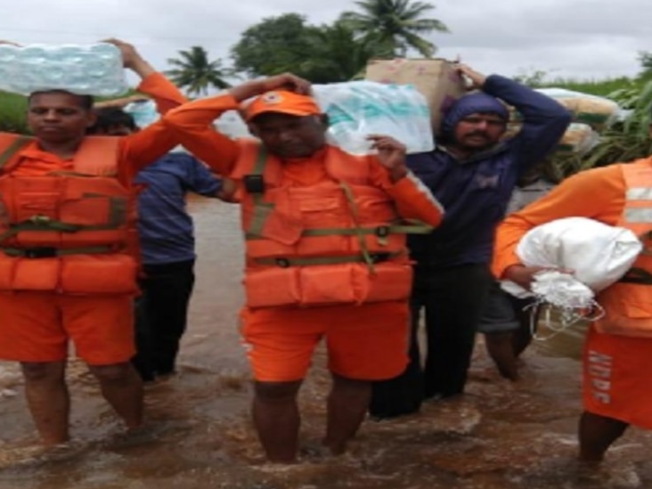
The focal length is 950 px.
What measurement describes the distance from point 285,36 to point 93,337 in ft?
5.70

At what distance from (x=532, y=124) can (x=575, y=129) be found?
0.81m

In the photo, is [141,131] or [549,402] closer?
[141,131]

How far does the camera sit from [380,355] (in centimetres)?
378

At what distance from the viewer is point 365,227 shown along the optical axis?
144 inches

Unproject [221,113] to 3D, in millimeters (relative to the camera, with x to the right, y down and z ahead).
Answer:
(-397, -497, 3625)

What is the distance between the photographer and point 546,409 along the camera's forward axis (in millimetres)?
4921

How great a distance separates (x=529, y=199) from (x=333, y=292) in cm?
206

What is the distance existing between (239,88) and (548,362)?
301cm

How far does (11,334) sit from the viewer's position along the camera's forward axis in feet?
13.2

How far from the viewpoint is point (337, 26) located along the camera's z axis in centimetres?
534

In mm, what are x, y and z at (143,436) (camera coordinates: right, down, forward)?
(-881, 927, 4581)

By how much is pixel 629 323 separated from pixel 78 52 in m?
2.33

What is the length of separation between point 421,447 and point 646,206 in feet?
5.57

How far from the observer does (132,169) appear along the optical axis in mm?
4014

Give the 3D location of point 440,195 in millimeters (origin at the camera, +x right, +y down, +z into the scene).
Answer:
(525, -224, 4366)

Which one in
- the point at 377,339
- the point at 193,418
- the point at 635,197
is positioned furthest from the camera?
the point at 193,418

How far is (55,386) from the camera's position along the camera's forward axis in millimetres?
4209

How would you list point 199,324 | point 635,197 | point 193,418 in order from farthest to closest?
point 199,324, point 193,418, point 635,197

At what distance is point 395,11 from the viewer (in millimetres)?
4230

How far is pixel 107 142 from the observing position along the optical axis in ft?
13.1

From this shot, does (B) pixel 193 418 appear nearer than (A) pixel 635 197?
No

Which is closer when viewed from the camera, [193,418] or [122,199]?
[122,199]
